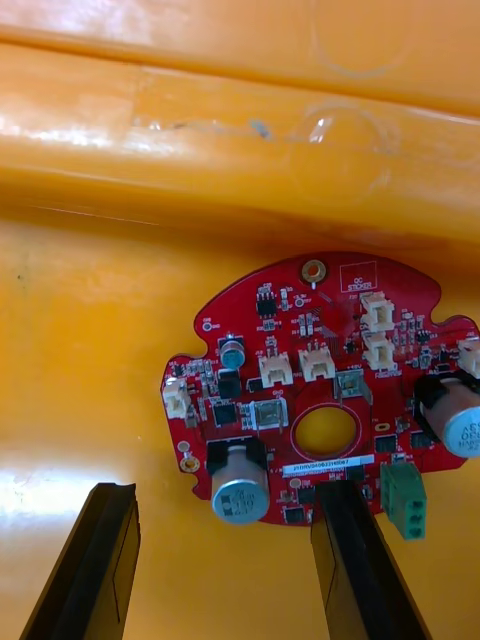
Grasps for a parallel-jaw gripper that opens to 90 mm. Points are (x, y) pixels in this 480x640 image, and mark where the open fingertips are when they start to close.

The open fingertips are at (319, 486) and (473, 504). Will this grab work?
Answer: Yes

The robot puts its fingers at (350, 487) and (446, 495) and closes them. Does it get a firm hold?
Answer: Yes

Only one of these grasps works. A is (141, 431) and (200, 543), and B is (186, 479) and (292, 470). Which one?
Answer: B

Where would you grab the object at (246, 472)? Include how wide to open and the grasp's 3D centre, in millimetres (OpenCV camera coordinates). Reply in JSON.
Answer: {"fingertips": [[174, 474], [303, 470]], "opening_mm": 39, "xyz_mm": [2, 49, 117]}

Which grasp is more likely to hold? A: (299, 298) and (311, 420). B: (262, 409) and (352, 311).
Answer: A

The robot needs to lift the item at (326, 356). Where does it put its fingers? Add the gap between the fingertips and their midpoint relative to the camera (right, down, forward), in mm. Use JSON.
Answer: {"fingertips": [[287, 285], [301, 433]], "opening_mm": 45, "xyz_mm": [18, 15, 108]}

